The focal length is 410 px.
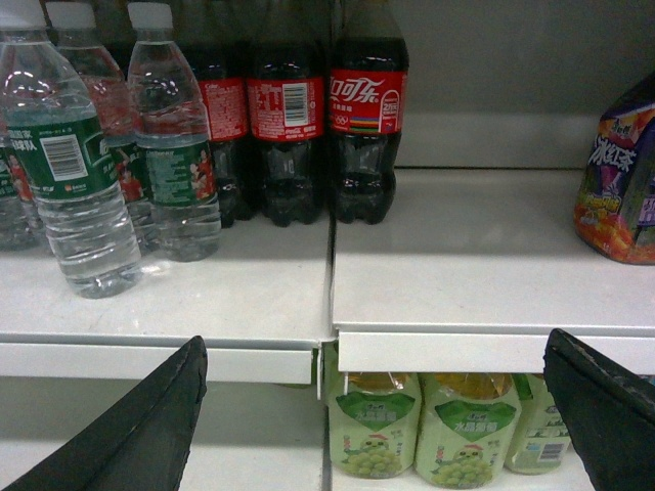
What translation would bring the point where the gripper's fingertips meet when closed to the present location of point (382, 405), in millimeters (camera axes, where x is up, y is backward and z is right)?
(-128, -307, 38)

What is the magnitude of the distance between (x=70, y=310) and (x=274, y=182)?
0.743 ft

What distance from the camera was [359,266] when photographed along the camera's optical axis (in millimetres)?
388

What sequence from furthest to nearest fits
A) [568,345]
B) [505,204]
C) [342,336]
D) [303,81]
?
[505,204] → [303,81] → [342,336] → [568,345]

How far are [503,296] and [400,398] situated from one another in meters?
0.14

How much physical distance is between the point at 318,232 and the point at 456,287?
175 mm

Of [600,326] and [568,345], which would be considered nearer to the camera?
[568,345]

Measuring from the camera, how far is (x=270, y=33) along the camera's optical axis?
1.269 ft

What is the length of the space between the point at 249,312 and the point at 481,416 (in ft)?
0.81

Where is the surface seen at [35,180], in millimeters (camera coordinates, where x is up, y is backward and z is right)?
(54, -294, -216)

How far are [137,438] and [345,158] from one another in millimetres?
386

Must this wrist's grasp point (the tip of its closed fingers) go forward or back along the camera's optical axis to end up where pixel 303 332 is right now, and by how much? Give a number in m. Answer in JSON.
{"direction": "forward", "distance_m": 0.221}

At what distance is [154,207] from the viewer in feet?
1.25

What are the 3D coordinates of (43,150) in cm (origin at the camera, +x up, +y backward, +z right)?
(7.2, -28.4, -20.3)

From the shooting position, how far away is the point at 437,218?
480 millimetres

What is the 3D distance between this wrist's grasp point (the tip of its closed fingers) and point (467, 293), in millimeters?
267

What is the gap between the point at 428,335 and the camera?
310 millimetres

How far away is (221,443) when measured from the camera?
518 mm

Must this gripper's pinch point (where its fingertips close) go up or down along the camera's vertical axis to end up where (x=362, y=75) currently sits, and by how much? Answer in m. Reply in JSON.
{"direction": "up", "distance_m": 0.190}

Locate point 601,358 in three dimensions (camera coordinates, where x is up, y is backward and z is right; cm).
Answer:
(-2.2, -8.5, 5.6)

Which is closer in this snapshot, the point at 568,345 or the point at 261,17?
the point at 568,345

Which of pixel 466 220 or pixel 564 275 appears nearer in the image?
pixel 564 275

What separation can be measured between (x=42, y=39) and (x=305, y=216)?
27.4 centimetres

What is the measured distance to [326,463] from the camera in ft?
1.61

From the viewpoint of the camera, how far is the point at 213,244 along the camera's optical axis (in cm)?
41.9

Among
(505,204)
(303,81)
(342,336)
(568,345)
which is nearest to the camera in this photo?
(568,345)

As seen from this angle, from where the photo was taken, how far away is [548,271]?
37.8cm
